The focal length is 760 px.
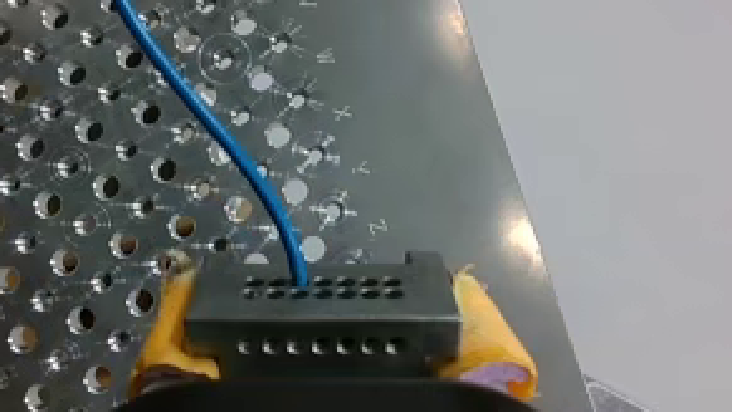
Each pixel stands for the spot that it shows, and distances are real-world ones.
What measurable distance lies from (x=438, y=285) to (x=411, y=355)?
1.2 centimetres

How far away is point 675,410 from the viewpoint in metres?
0.27

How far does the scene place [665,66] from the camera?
27.1 centimetres

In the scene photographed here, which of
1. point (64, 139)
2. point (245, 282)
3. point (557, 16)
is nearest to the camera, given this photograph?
point (245, 282)

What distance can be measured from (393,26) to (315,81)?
0.107 ft

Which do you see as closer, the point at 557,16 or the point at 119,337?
the point at 119,337

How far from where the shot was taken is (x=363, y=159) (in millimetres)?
254

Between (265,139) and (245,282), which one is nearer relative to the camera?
(245,282)

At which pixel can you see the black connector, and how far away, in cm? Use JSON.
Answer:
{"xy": [323, 310], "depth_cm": 10.8}

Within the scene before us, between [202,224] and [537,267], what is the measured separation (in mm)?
112

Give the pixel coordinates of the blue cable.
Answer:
(184, 94)

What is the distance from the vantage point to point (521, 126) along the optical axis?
0.27 metres

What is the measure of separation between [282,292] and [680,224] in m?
0.20

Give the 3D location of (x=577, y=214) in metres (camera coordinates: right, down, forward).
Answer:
(0.073, 0.003, 0.269)

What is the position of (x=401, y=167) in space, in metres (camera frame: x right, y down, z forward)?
(0.012, -0.013, 0.255)

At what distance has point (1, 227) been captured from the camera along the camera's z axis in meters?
0.24

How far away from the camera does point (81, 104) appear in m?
0.25

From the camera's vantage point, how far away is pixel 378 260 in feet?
0.83

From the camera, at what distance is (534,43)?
267 mm
